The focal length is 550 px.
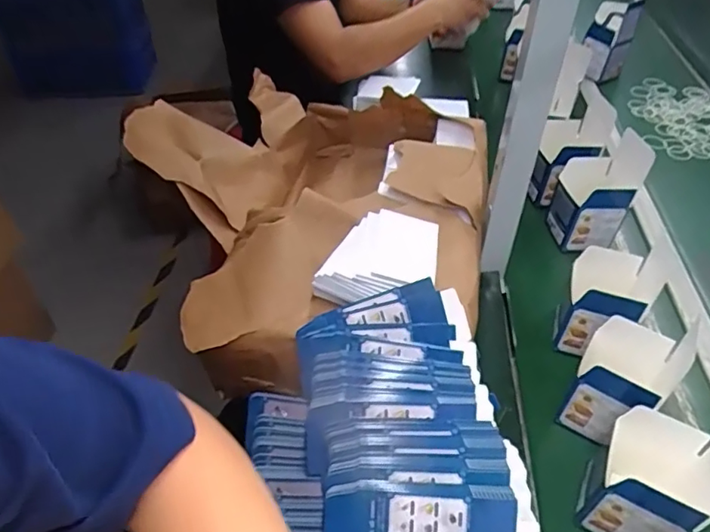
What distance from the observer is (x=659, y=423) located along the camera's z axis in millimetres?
546

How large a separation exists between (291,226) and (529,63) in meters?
0.344

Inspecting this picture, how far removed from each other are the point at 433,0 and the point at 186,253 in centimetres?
110.3

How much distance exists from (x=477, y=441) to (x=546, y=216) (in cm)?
50.1

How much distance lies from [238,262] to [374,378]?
0.802 feet

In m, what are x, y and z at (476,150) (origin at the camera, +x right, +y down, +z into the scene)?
(0.187, -0.177, 0.844)

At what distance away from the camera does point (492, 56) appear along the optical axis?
123.9 cm

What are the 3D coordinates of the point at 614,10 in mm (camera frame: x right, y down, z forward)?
(571, -563, 1213)

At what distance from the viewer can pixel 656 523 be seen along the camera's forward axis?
50.9 centimetres

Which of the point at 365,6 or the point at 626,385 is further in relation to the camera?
the point at 365,6

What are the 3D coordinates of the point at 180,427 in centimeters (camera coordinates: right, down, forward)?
(-10.1, 9.3, 31.9)

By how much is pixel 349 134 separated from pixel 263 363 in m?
0.495

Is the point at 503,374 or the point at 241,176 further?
the point at 241,176

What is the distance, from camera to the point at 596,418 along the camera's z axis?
2.035 ft

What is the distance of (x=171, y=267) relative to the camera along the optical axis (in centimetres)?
171.4

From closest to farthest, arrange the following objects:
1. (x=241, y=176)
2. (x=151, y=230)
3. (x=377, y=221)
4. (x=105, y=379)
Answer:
1. (x=105, y=379)
2. (x=377, y=221)
3. (x=241, y=176)
4. (x=151, y=230)

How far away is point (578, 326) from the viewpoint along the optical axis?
0.694 metres

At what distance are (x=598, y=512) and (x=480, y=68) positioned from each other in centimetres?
100.5

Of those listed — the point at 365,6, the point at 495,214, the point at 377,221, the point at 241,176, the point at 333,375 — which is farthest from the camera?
the point at 365,6

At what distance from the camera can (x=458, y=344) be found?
1.867ft

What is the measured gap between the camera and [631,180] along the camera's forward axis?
2.630ft

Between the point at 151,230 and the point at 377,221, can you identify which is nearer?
the point at 377,221

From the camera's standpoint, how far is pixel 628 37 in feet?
3.788
